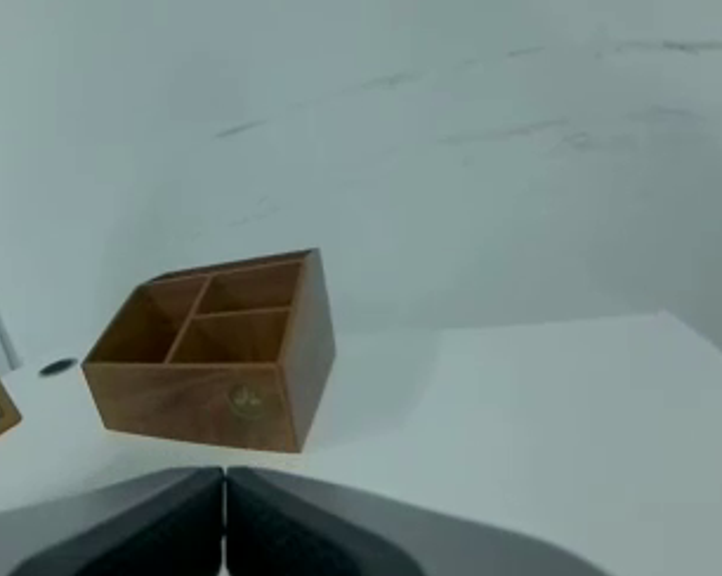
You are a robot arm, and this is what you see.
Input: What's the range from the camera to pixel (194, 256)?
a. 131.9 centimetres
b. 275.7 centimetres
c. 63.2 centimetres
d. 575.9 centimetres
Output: c
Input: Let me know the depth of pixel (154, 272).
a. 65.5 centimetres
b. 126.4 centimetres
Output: a
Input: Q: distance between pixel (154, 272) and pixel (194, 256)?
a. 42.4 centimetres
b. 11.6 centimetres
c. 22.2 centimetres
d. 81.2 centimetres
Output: b
